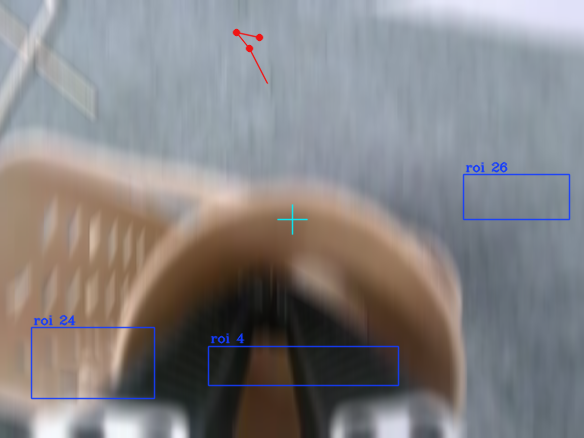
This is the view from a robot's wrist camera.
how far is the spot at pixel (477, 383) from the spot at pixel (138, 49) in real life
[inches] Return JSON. {"answer_in": 14.4}
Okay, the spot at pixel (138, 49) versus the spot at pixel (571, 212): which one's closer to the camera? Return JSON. {"answer": "spot at pixel (571, 212)"}
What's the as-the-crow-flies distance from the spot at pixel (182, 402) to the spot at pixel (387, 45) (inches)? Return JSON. {"answer_in": 13.2}
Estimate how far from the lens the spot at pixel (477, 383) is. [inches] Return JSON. {"answer_in": 10.2}
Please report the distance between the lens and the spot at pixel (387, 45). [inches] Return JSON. {"answer_in": 13.6}
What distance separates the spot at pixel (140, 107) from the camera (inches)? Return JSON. {"answer_in": 13.3}
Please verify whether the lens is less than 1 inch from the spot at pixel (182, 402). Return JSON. {"answer": false}
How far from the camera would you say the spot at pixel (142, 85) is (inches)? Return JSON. {"answer_in": 13.5}
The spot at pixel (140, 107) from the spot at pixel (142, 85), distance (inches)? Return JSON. {"answer_in": 0.8}
